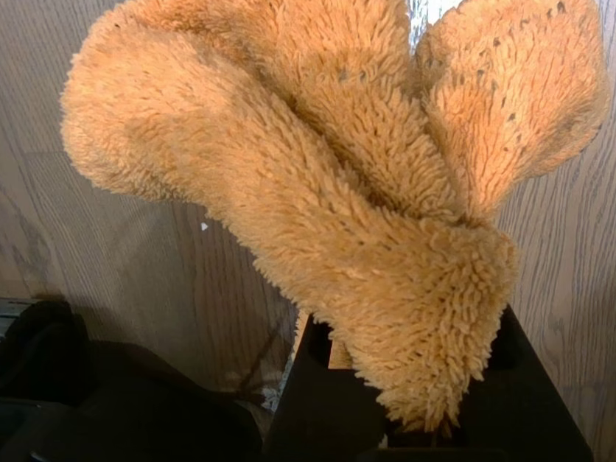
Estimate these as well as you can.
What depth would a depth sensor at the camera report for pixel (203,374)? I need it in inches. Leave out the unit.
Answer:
21.9
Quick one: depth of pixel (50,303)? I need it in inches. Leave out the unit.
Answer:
20.1
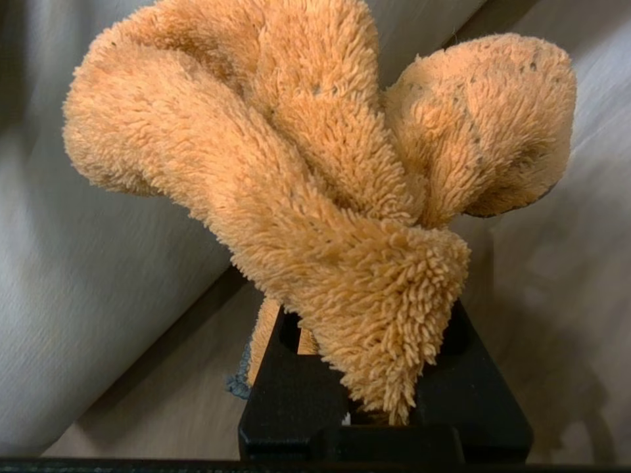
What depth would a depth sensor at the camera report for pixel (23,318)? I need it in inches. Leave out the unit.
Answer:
9.5
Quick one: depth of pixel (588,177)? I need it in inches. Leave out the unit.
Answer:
6.9
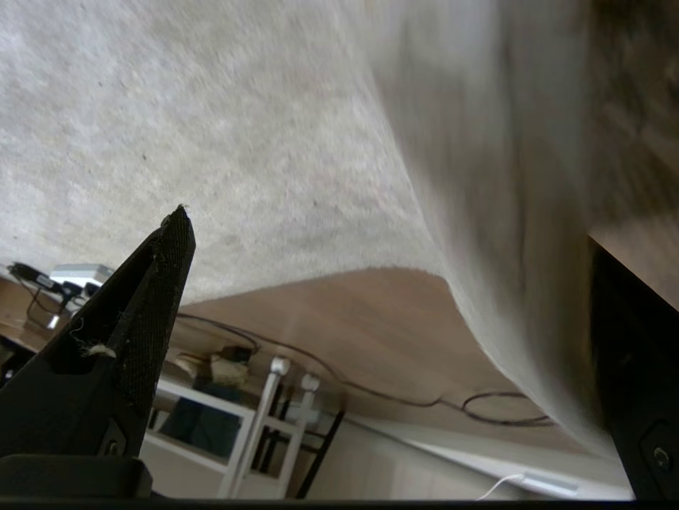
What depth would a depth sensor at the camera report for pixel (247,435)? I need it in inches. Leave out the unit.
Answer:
40.0
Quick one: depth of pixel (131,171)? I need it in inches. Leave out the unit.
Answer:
17.7
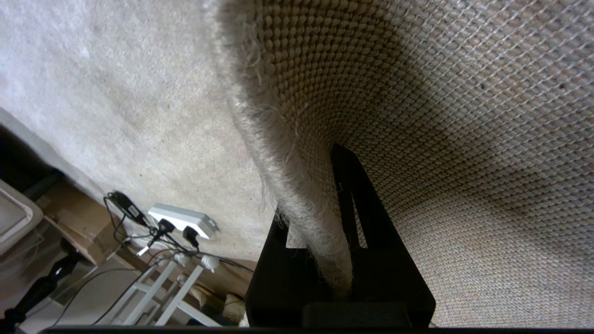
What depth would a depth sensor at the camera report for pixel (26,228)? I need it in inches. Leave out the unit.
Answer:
31.7
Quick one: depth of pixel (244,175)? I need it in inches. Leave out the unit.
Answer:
17.1
